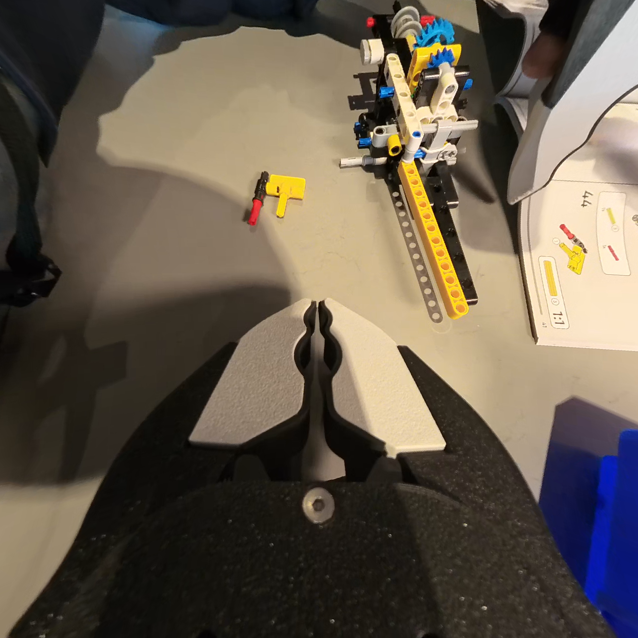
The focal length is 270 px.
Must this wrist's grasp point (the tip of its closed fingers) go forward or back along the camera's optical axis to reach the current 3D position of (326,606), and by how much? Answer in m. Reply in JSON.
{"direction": "back", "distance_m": 0.105}

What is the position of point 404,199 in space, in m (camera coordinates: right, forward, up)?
(0.058, 0.183, 0.082)

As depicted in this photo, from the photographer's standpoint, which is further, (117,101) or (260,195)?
(117,101)

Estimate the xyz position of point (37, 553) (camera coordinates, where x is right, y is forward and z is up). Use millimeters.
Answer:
(-128, 122, -107)

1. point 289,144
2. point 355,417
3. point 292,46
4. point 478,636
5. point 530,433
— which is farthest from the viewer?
point 292,46

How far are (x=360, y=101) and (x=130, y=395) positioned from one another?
0.846ft

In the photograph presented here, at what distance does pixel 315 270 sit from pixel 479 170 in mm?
141

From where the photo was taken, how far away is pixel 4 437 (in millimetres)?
136

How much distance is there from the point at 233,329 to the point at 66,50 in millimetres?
231

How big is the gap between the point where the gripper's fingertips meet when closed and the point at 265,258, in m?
0.050

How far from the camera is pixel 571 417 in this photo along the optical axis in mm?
142

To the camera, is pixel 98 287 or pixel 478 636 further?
pixel 98 287

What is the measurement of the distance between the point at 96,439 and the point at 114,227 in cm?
12.7

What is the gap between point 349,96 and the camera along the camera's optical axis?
210 mm

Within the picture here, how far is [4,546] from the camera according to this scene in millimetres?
122

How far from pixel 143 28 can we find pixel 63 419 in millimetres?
316

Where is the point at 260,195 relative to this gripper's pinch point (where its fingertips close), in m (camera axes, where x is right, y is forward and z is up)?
(-0.038, 0.030, 0.072)

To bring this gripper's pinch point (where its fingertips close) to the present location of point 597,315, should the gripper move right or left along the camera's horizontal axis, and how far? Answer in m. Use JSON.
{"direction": "right", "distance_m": 0.164}

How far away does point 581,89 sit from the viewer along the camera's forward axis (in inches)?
4.54

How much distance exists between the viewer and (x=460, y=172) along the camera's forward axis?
19.0 centimetres

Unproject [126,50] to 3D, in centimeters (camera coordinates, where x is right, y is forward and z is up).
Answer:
(-16.0, 22.2, 22.2)

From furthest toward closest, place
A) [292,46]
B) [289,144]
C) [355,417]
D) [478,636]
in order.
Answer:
[292,46], [289,144], [355,417], [478,636]

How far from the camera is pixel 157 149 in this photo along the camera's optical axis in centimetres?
19.2

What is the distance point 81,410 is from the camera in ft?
0.460

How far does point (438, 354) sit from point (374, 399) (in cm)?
9.2

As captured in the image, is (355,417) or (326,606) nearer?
(326,606)

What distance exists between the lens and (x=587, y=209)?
172mm
